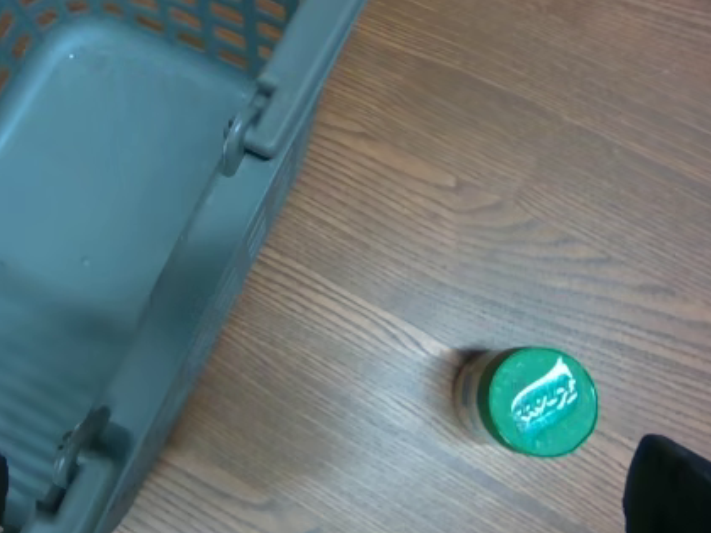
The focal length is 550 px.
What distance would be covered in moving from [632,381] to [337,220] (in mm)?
252

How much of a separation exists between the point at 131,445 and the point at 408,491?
30.4 centimetres

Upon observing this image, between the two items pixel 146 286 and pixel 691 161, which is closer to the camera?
pixel 146 286

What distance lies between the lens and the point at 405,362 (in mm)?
419

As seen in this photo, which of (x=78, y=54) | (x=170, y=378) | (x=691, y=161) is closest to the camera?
(x=170, y=378)

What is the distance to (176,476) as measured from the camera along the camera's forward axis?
1.276 ft

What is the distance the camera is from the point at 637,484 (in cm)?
9.8

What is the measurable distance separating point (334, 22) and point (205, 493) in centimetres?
34.6

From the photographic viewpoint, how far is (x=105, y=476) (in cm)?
13.2

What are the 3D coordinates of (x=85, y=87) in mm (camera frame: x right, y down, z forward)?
(-221, -147, 431)

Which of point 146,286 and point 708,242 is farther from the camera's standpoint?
point 708,242

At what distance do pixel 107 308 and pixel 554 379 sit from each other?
0.312 m

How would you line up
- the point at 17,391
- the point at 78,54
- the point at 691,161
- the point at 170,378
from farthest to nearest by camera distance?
the point at 691,161 → the point at 78,54 → the point at 17,391 → the point at 170,378

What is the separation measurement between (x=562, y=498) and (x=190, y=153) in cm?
38.1

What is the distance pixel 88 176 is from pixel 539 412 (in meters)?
0.365

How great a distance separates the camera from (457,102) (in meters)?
0.465

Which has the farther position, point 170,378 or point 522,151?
point 522,151

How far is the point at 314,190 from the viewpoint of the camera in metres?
0.440

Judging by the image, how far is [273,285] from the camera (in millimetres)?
422

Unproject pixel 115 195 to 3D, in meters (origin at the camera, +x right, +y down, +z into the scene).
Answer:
(-0.188, -0.056, 0.416)

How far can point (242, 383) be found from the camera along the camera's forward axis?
1.332 ft

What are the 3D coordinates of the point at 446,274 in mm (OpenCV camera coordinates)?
(69, 7, 435)

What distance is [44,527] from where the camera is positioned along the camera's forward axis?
0.128 meters
